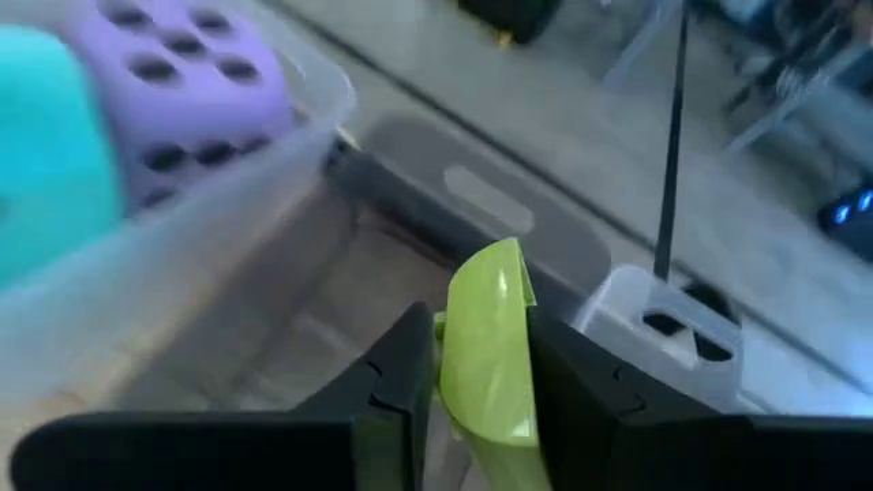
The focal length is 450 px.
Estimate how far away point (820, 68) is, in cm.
239.2
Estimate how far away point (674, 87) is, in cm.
305.0
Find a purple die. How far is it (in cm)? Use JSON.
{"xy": [179, 82], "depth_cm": 17.6}
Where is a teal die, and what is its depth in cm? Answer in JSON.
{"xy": [40, 156], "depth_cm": 13.8}
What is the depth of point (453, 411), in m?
0.087
